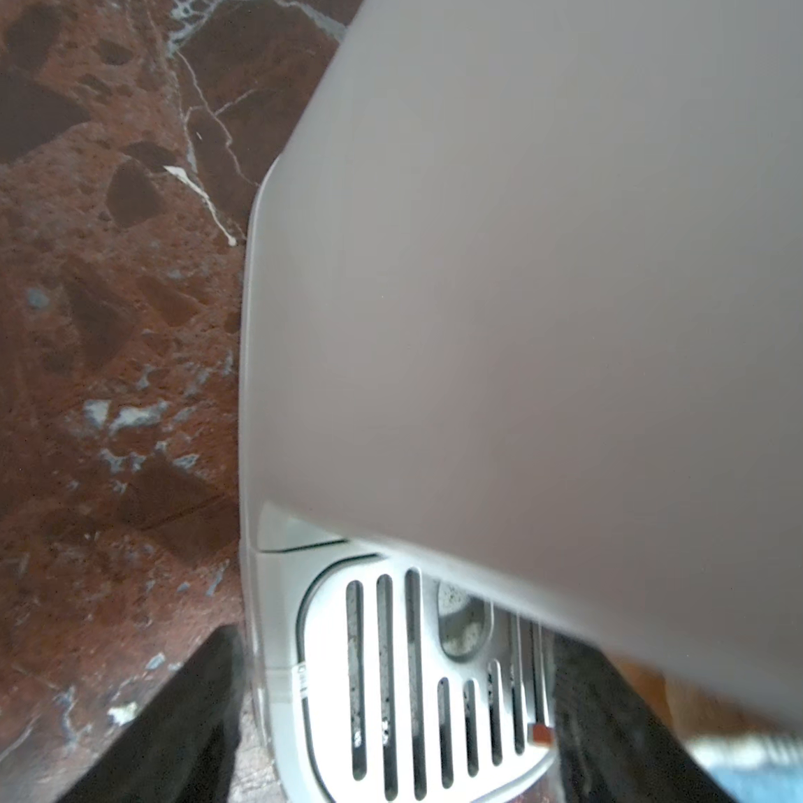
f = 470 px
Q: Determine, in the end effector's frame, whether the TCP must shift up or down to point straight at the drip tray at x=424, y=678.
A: down
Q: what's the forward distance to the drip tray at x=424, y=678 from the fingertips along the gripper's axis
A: 1.2 in
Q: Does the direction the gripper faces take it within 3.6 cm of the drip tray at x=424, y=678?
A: no
